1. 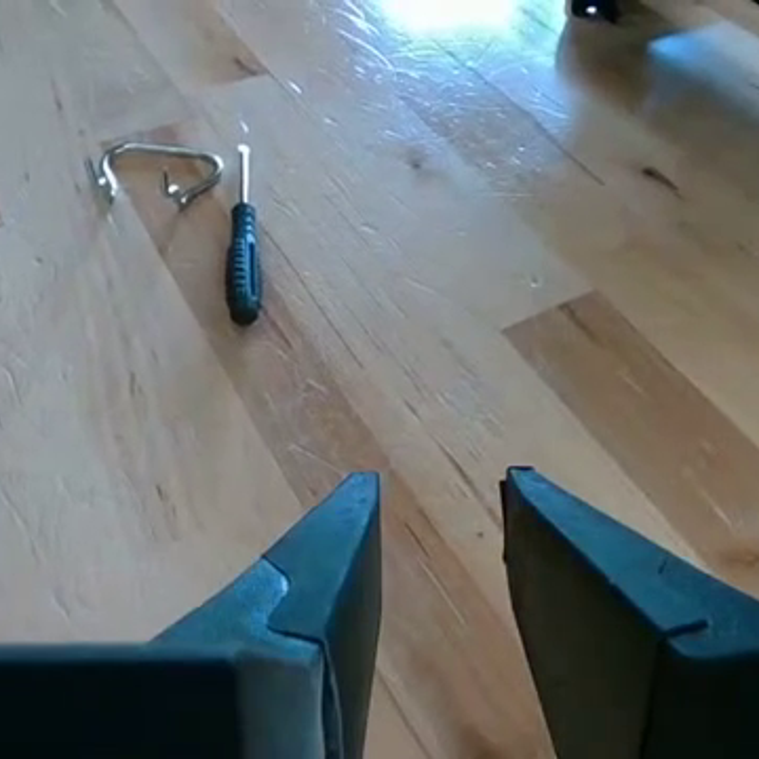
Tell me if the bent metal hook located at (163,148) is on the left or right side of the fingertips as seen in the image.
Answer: Left.
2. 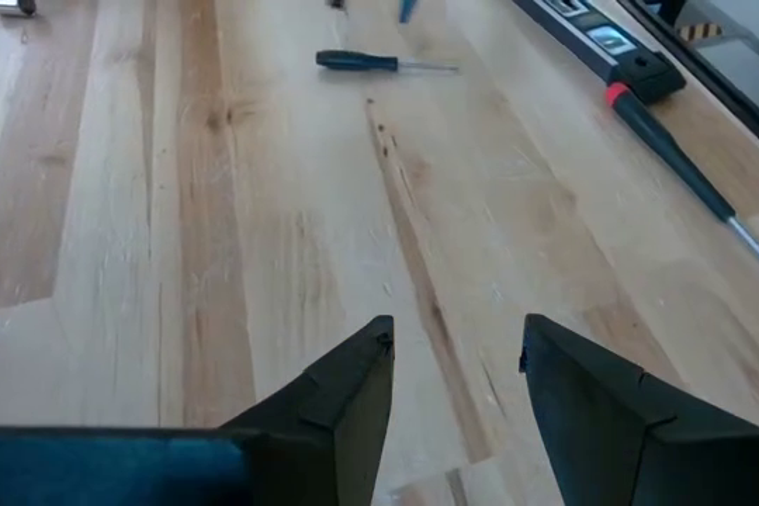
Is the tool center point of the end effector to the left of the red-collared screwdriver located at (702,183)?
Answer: Yes.
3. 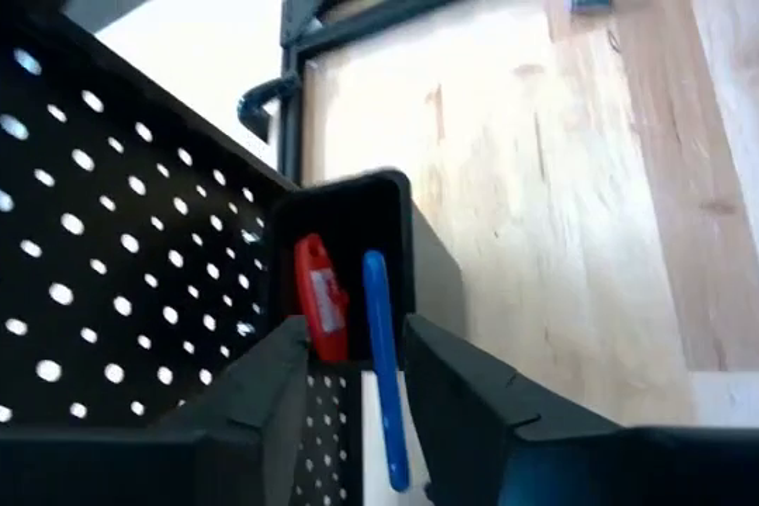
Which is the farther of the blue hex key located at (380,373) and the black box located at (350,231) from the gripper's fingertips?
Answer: The black box.
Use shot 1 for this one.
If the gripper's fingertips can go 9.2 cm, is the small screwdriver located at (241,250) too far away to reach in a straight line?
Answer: Yes.
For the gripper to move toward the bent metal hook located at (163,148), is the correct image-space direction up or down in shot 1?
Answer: Up.
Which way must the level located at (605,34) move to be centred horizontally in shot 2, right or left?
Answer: Left.
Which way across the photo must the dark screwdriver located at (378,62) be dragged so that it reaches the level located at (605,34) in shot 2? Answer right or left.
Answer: Right.
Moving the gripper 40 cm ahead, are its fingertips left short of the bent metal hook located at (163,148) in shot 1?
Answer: No.
